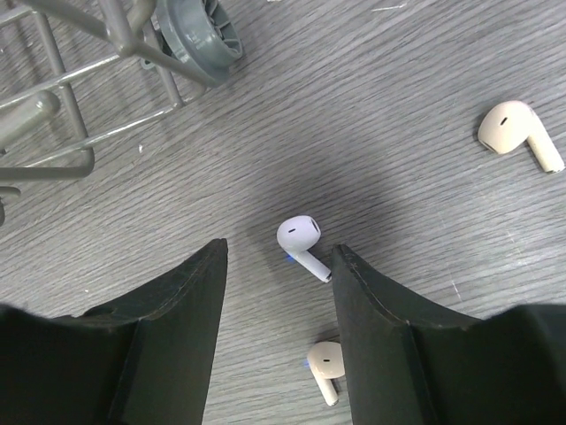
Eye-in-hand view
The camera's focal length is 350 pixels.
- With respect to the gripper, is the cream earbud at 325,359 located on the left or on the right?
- Right
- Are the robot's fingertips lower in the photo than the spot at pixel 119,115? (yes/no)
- Yes
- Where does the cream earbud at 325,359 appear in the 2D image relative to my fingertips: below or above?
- Below
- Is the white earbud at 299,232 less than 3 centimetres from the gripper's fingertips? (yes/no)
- Yes
